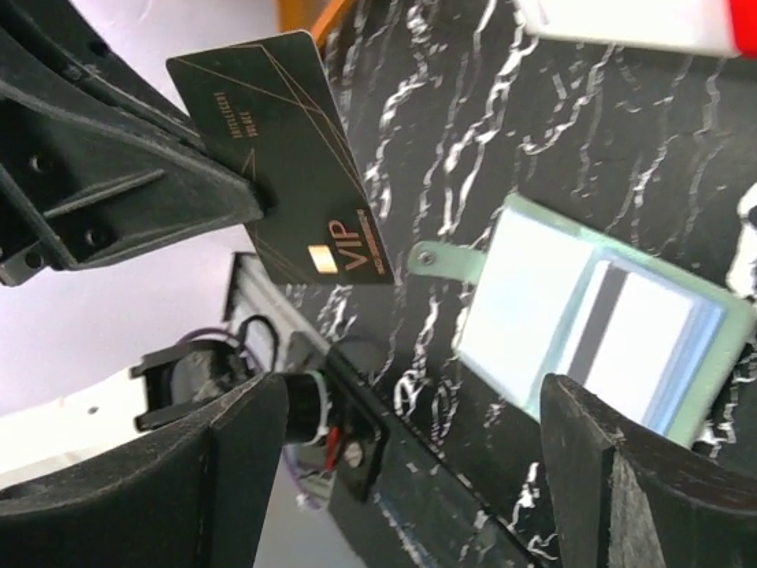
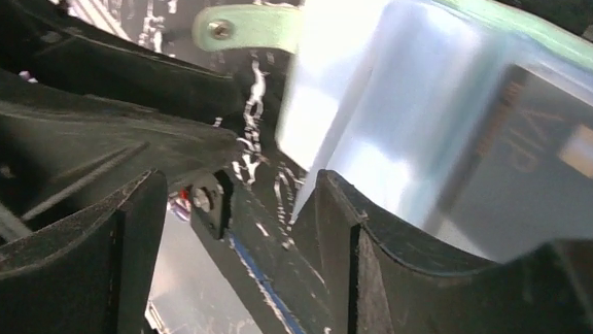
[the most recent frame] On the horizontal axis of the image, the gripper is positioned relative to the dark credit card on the left.
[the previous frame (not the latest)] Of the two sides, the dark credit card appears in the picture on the left.
